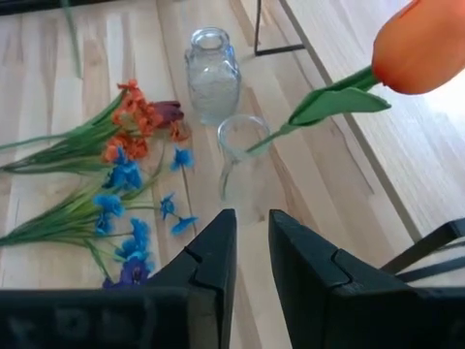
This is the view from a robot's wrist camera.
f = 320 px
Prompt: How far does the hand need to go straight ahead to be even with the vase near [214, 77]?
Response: Approximately 12 in.

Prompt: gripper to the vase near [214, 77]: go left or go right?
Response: For the vase near [214, 77], it's left.

